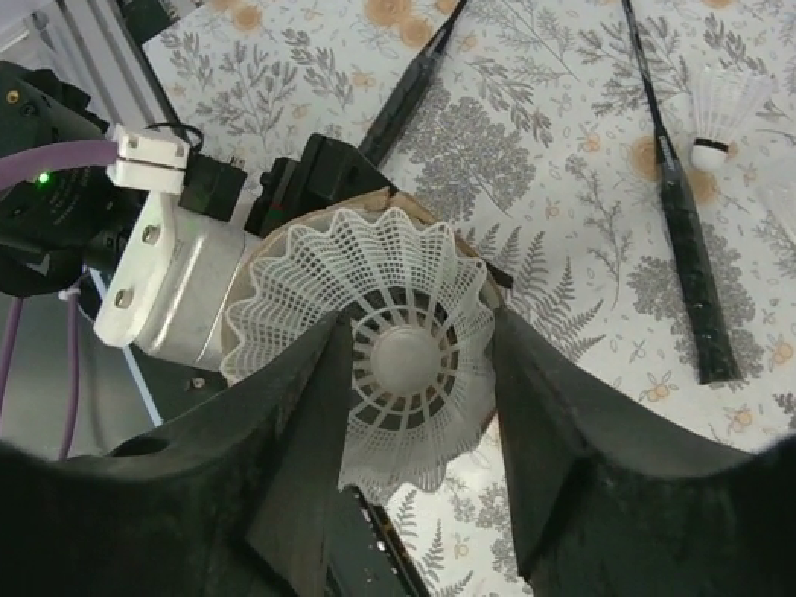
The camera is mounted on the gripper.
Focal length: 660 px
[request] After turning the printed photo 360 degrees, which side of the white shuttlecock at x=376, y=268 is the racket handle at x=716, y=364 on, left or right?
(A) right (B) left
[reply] (A)
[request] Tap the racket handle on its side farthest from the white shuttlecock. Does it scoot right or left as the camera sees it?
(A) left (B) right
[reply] (A)
